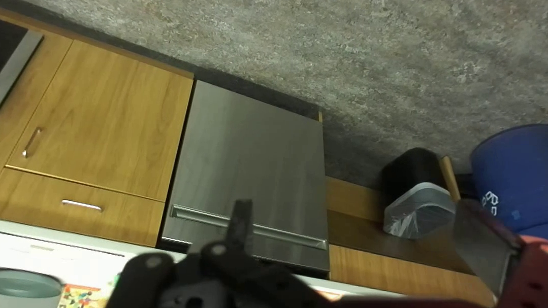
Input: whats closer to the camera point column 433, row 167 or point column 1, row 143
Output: Point column 1, row 143, it seems.
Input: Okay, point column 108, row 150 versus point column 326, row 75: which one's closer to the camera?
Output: Point column 108, row 150, it seems.
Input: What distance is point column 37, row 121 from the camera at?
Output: 1.3 m.
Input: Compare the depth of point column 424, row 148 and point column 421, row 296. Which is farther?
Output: Point column 424, row 148 is further.
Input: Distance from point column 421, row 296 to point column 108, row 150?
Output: Approximately 1.3 m.
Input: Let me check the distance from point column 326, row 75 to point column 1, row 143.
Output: Around 1.3 m, point to point.
